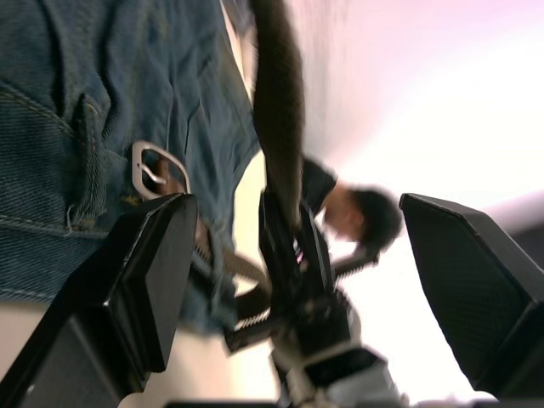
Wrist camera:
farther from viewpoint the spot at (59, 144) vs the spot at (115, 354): the spot at (59, 144)
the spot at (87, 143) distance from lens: 15.3 centimetres
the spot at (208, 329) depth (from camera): 27.6 centimetres
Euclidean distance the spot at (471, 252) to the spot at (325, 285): 12.5 centimetres
